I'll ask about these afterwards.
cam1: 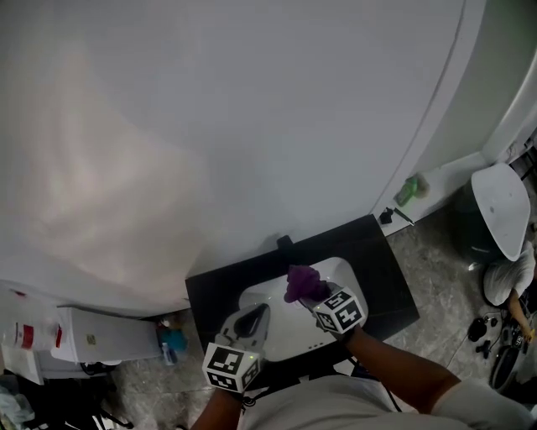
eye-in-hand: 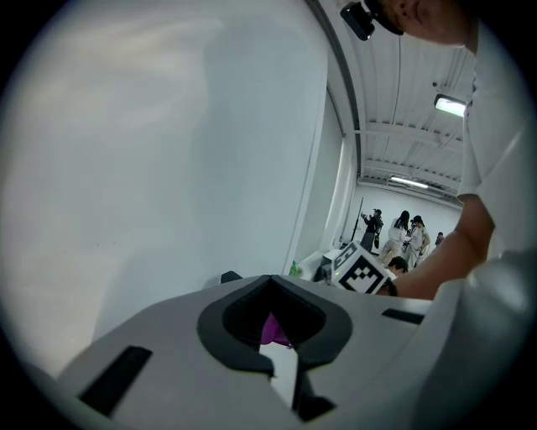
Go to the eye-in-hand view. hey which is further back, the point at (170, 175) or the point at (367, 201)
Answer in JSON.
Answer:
{"estimate": "point at (367, 201)"}
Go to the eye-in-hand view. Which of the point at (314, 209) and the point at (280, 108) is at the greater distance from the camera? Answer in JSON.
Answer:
{"estimate": "point at (314, 209)"}
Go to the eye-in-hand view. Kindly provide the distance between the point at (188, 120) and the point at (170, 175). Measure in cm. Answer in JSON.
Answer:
{"estimate_cm": 11.2}
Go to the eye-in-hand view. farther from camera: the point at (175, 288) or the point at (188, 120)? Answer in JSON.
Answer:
{"estimate": "point at (175, 288)"}
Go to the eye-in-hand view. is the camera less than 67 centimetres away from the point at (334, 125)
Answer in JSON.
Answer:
{"estimate": false}
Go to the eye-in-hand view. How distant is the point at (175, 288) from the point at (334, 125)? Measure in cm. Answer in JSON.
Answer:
{"estimate_cm": 241.7}
